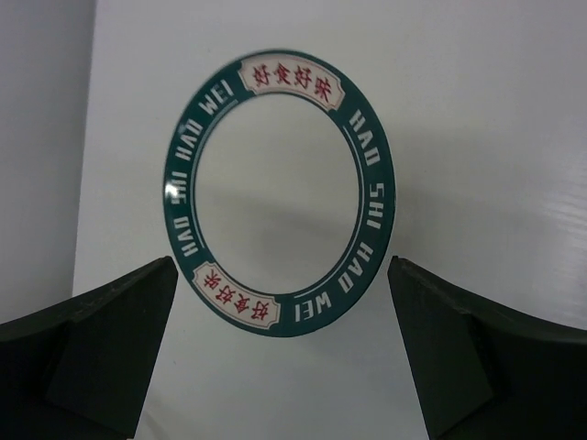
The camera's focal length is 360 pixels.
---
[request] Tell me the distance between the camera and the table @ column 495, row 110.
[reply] 17.2 centimetres
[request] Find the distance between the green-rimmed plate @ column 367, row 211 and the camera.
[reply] 20.6 centimetres
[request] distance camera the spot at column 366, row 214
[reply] 20.7 centimetres
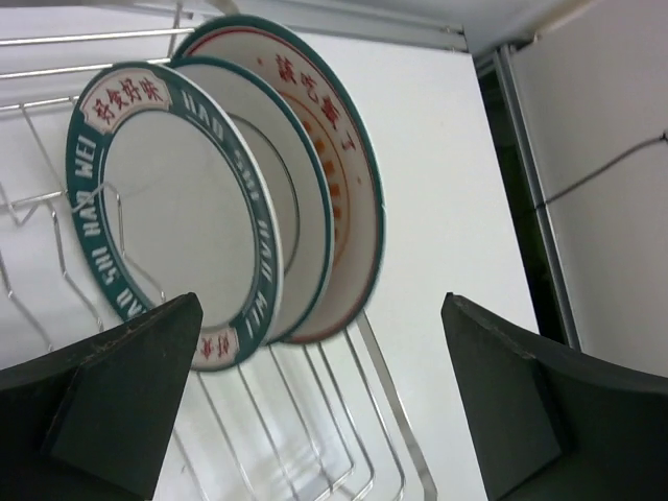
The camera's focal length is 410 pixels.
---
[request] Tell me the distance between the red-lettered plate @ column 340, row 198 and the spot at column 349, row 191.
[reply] 0.8 centimetres
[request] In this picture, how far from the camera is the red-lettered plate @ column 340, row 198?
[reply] 20.9 centimetres
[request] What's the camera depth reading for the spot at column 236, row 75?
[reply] 21.3 centimetres
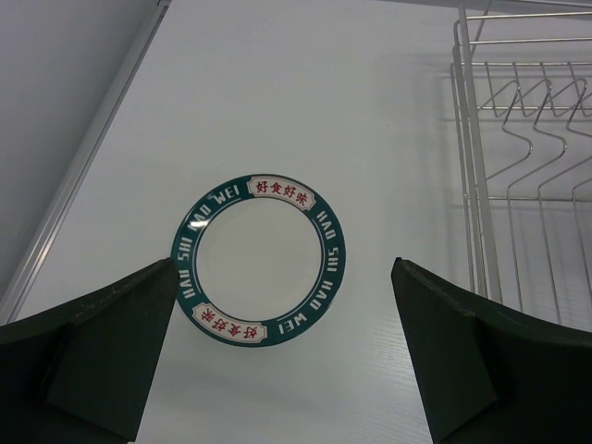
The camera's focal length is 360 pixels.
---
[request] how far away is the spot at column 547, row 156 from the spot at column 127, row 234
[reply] 47.8 centimetres
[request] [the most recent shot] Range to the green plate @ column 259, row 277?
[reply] 37.6 centimetres
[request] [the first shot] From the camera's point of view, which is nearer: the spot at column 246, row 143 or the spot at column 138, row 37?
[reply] the spot at column 246, row 143
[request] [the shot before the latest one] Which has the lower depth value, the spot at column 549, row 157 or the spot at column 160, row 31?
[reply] the spot at column 160, row 31
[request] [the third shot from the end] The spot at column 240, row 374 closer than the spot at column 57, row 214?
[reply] yep
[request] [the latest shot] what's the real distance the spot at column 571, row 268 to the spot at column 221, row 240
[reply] 35.4 centimetres
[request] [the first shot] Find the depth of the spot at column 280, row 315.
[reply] 24.0 centimetres
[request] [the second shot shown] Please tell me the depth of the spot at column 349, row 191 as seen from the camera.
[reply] 20.3 centimetres
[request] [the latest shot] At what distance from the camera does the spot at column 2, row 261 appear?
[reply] 42.8 centimetres
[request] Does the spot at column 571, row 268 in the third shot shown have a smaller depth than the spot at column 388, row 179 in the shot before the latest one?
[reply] yep
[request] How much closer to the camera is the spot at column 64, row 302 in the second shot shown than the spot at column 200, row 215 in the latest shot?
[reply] 11.9 centimetres
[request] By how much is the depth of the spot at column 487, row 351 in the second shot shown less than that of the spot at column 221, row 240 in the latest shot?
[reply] 28.9 centimetres
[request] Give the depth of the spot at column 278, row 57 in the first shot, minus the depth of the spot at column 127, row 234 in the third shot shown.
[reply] -18.4 centimetres
